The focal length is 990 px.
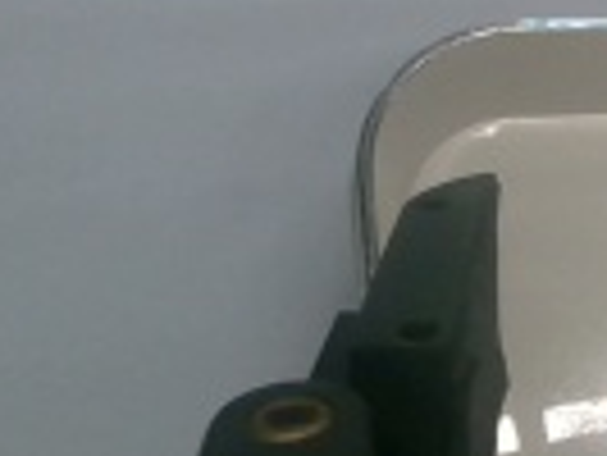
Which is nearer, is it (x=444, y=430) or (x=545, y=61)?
(x=444, y=430)

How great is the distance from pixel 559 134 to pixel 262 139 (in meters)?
0.056

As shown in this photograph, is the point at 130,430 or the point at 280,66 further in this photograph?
the point at 280,66

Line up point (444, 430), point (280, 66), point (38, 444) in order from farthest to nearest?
point (280, 66) → point (38, 444) → point (444, 430)

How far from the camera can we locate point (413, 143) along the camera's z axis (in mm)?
175

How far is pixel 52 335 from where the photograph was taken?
0.576 ft

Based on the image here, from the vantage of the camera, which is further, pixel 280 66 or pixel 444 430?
pixel 280 66

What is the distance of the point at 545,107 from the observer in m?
0.184

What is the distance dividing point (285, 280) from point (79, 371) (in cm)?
3.5

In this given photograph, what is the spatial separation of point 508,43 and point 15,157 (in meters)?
0.090

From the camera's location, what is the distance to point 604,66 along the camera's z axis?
176 mm

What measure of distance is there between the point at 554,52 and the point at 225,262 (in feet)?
0.226

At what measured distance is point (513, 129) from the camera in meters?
0.185

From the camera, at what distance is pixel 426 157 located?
18.1 cm

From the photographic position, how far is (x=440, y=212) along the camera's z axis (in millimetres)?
98

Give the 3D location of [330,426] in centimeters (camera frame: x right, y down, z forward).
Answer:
(0.2, 1.4, 7.2)

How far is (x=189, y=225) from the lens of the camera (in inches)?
7.27

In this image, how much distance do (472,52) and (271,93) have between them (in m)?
0.046

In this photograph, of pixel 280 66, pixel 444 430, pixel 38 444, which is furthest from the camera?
pixel 280 66

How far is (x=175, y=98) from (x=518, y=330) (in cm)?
7.9

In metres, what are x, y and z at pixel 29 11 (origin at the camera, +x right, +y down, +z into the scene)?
(-0.051, -0.042, 0.207)

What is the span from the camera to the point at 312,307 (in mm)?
177

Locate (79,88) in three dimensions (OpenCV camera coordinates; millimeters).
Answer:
(-40, -26, 199)
